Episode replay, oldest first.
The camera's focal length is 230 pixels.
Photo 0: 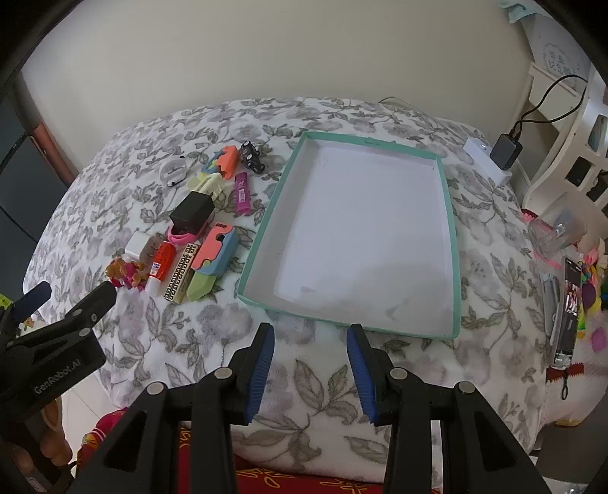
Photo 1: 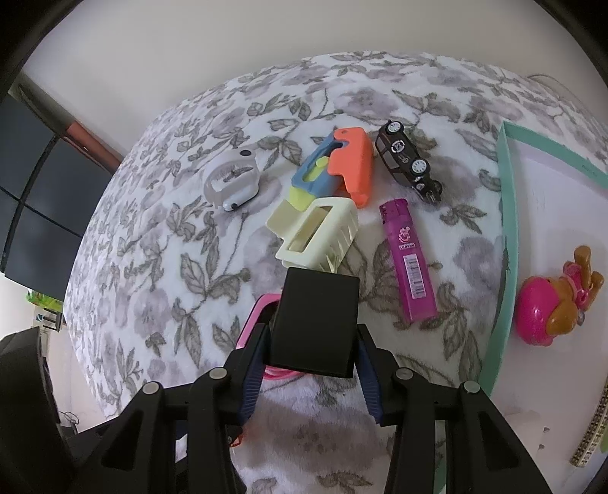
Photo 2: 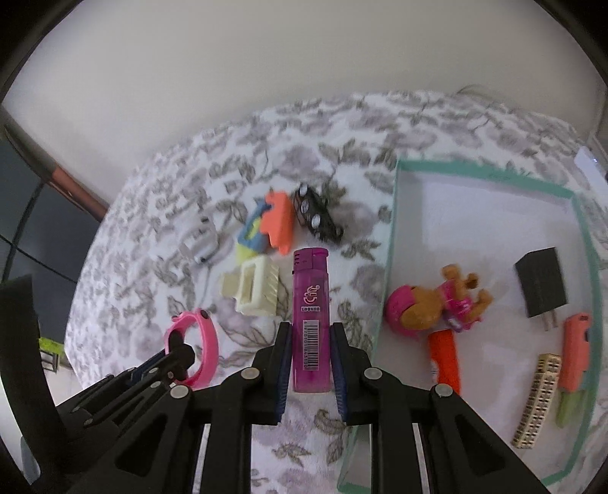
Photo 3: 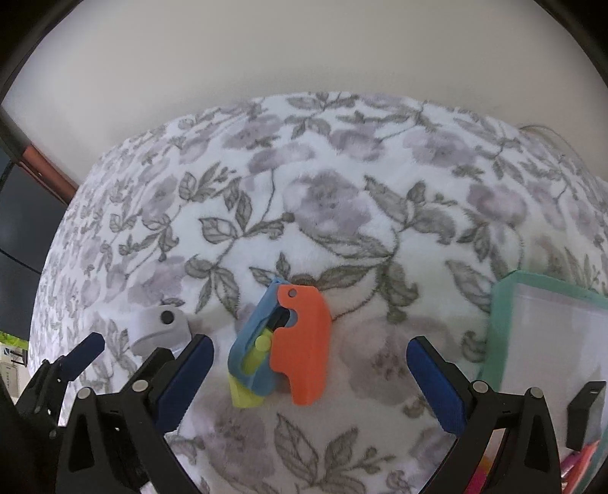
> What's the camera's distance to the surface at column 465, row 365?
roughly 4.6 inches
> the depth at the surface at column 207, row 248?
roughly 7.4 inches
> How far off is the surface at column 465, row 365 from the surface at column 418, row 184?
roughly 5.7 inches
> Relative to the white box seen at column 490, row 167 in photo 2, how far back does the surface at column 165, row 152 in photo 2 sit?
roughly 14.7 inches
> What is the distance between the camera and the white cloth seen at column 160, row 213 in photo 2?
roughly 15.0 inches
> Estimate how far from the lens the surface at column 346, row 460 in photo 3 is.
roughly 4.4 inches
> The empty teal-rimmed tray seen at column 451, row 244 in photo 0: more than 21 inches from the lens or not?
no
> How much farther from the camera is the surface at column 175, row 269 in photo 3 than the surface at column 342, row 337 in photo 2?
3.3 inches
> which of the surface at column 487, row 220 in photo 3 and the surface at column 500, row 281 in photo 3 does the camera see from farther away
the surface at column 487, row 220 in photo 3
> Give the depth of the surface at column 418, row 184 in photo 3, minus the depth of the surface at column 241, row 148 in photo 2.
-7.7 inches
